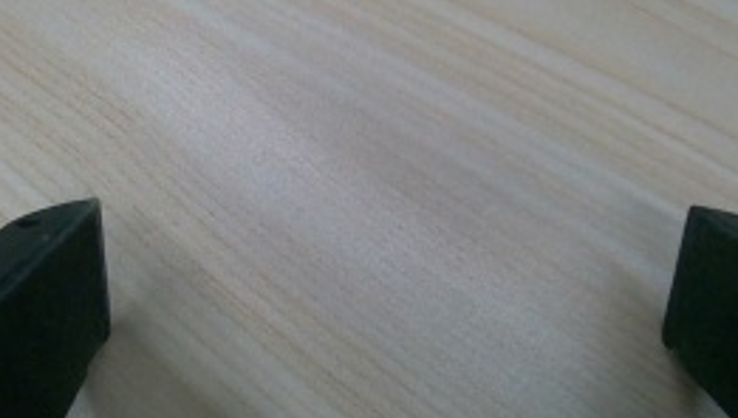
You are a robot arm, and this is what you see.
Distance to the surface at 736,4 exceeds distance to the surface at 205,306 by how much? Answer in a sentence.

The surface at 736,4 sits 3.6 cm further back.

For this image, determine the depth of the surface at 199,320. Answer in a sentence.

It's about 10.1 cm away.

is the camera less than 5.9 cm away from the surface at 250,230
Answer yes or no.

no

Estimate how far from the lens the surface at 493,249 is. Answer in a sentence.

It's roughly 11.0 cm from the lens.

Give me the depth of the surface at 213,120. Tell me briefly.

Around 11.8 cm.

